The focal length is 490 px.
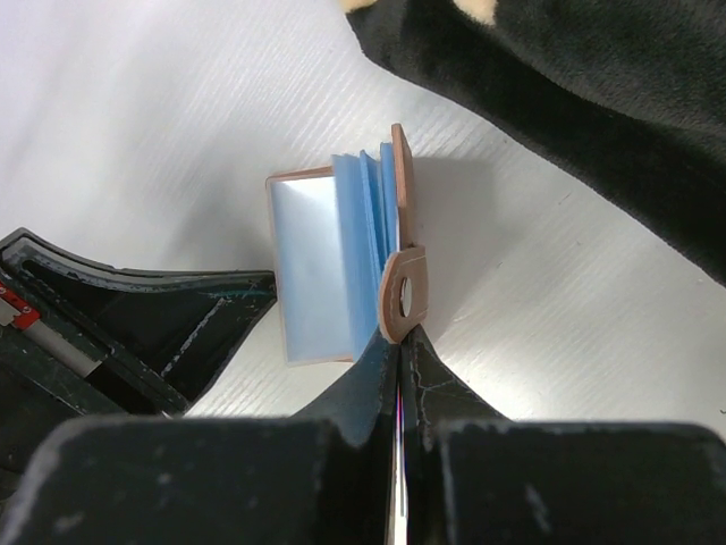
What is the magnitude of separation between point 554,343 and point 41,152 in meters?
0.341

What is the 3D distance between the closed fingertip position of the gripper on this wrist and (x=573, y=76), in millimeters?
104

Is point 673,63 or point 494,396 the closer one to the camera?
point 673,63

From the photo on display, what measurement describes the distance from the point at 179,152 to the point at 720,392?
309 mm

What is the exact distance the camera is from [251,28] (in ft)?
0.880

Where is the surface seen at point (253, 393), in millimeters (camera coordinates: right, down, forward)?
(-65, 73, 302)

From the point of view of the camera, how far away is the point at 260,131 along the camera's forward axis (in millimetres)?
275

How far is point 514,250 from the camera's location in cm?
23.1

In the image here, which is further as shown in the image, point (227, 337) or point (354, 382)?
point (227, 337)

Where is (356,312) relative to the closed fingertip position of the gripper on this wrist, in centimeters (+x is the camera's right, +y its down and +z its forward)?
(-1.4, 0.3, 10.0)

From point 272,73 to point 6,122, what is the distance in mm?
206

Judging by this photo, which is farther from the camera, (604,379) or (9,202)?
(9,202)

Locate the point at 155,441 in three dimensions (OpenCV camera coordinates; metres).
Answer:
(-0.014, 0.011, 0.035)

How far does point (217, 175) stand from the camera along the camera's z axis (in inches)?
11.40

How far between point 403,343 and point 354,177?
0.136 metres

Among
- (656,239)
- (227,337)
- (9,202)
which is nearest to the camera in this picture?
(656,239)

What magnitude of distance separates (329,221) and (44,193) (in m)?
0.218

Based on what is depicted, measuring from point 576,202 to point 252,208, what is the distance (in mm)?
173

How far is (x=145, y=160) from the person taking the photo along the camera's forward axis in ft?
1.009

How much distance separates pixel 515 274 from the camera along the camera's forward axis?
0.764ft

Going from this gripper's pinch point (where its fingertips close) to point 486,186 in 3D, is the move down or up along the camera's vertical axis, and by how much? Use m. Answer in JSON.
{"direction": "up", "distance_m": 0.059}

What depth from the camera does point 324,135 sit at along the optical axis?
0.855 feet

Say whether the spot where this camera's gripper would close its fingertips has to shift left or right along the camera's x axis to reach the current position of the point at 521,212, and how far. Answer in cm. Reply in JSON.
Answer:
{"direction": "right", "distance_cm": 6.4}

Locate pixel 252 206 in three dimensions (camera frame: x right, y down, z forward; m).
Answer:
(-0.062, -0.037, 0.283)

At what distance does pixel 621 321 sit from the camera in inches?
8.55

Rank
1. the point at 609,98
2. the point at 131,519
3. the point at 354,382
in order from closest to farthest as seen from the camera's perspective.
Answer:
the point at 131,519 < the point at 354,382 < the point at 609,98

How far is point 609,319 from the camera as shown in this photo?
21.9cm
